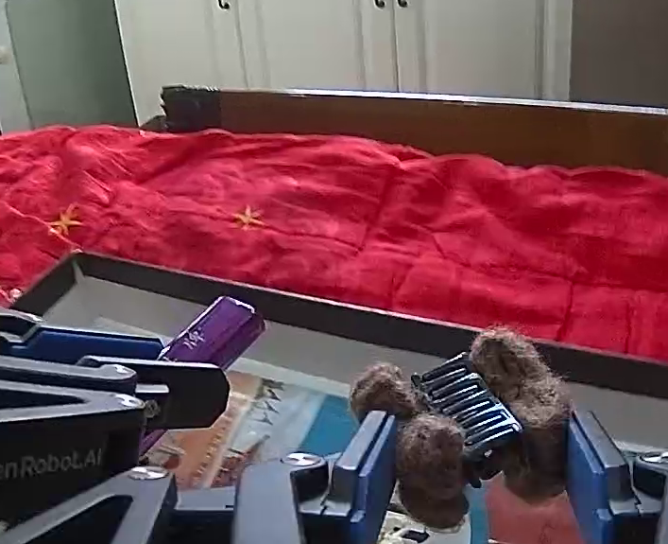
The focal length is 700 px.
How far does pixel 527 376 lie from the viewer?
0.148 meters

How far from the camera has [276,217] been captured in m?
0.405

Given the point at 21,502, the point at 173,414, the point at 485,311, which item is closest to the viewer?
the point at 21,502

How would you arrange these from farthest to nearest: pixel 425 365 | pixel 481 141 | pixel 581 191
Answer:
pixel 481 141, pixel 581 191, pixel 425 365

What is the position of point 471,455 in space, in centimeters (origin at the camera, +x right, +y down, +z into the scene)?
(2.6, 3.6, 13.5)

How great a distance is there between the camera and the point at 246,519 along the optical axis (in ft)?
0.265

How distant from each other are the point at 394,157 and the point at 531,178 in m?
0.089

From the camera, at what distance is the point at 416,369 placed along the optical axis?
266 millimetres

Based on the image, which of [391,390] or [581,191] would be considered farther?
[581,191]

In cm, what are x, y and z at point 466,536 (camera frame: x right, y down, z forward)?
(4.0, 8.7, 21.6)

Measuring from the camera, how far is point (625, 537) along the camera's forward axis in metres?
0.089

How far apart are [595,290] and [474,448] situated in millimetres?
212

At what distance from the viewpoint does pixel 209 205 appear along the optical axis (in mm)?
426

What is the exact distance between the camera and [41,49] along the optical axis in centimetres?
196.7

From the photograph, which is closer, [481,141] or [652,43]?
[481,141]

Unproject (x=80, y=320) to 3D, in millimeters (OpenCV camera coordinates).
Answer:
(-128, 24, 336)

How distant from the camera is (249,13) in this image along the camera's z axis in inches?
69.49

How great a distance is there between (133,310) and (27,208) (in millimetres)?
195

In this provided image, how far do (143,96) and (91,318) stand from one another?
1.900 metres

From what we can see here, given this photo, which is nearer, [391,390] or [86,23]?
[391,390]

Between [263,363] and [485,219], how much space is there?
0.154m

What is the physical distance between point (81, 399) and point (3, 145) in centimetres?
52.5

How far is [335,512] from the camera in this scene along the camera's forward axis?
0.095 meters
